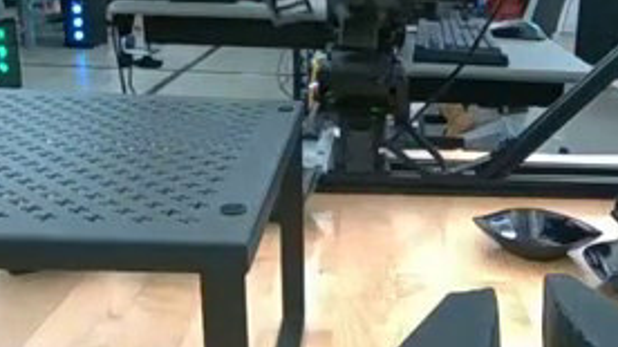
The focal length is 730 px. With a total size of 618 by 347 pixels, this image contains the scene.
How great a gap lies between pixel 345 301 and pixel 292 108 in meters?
0.164

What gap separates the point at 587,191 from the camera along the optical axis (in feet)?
2.406

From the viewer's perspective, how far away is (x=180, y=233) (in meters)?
0.259

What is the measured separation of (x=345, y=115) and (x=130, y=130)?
15.53 inches

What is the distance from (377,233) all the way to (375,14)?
8.13 inches

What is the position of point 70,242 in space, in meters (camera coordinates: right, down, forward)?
(-0.077, 0.023, 0.258)

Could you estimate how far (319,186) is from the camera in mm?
761

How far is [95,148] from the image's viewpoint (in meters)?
0.354

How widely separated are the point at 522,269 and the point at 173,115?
0.312 m

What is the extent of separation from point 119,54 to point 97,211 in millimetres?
1040

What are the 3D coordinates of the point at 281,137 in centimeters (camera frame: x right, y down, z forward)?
(-1.2, -1.8, 37.6)

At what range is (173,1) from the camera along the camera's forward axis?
119.7cm

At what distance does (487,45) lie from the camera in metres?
1.297

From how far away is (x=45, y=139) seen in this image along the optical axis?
36.9 cm

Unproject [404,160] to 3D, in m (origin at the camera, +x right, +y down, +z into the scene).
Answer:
(0.105, -0.014, 0.784)

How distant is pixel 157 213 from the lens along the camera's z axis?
27.8 cm

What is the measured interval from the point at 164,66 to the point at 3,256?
1030mm

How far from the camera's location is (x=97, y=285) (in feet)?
1.860
